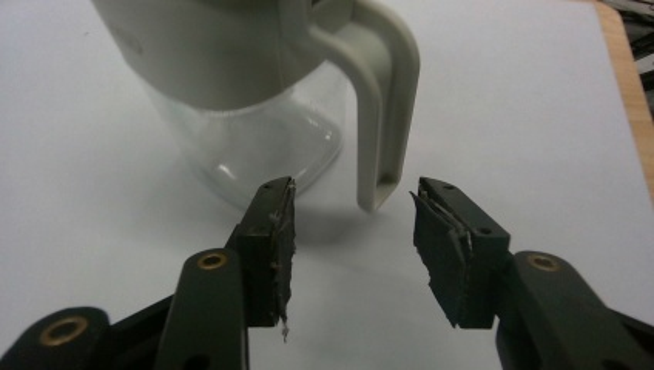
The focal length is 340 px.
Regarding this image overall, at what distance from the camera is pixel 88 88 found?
0.701 feet

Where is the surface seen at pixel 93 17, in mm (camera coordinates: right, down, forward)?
(-180, -129, 256)

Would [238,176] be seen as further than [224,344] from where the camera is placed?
Yes

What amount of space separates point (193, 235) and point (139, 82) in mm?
122

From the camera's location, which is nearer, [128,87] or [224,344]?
[224,344]

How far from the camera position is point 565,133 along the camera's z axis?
19.0cm

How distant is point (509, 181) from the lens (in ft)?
0.566

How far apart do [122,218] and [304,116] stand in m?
0.110

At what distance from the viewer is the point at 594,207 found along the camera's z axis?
164mm

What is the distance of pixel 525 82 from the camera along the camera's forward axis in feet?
0.698

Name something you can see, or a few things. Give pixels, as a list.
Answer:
- jug (249,93)
- handle (381,100)

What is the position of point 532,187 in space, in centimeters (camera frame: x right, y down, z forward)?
(10.6, 0.1, 17.1)

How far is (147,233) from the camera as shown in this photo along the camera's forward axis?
159mm

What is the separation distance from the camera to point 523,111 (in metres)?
0.199

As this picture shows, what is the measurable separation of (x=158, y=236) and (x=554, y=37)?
0.287 m

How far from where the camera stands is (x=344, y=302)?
0.462 ft

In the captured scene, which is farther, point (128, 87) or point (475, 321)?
point (128, 87)

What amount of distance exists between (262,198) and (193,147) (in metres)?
0.116
